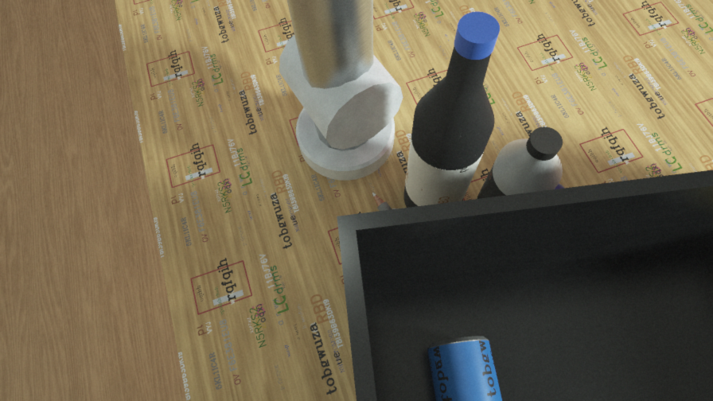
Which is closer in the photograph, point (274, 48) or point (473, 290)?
point (473, 290)

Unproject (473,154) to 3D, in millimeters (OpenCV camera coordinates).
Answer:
(111, -43, 430)

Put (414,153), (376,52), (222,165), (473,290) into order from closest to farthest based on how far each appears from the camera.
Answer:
(414,153) → (473,290) → (222,165) → (376,52)

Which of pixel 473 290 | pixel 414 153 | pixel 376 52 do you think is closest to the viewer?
pixel 414 153

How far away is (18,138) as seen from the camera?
5.079 ft

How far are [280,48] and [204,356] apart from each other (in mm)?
464

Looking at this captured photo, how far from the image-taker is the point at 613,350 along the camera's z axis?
20.23 inches

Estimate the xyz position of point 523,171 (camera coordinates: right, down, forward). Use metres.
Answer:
(0.167, -0.029, 0.454)

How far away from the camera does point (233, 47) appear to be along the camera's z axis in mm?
720

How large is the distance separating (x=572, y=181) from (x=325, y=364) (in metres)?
0.397

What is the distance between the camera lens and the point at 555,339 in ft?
1.710

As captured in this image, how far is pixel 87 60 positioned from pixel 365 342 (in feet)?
5.872

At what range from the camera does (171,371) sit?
1.224 m

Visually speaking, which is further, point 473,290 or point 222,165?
point 222,165

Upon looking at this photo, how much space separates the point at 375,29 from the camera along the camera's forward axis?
0.722m

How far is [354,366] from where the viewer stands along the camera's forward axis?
12.39 inches

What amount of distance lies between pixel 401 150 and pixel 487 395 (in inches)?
12.92

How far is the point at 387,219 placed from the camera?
0.357 m

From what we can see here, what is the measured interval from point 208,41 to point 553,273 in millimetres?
613

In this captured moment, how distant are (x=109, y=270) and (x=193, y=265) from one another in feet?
3.079

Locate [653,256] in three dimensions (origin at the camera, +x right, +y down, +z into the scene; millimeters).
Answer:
(364, 69, 555)

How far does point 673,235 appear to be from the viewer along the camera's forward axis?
1.585 ft
